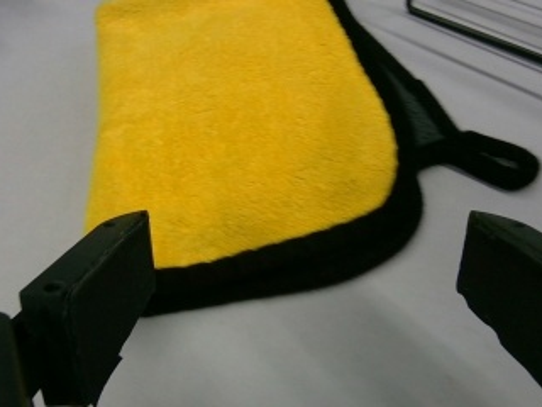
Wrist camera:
| sensor-to-cloth at pixel (244, 128) distance | 7in |
| camera depth of the surface at (282, 41) | 8in |
| measured depth of the surface at (497, 221) | 3in |
| deeper of the surface at (205, 155) and the surface at (215, 358) | the surface at (205, 155) |
| d(the cloth at pixel (244, 128), the surface at (395, 331)) | 4in |
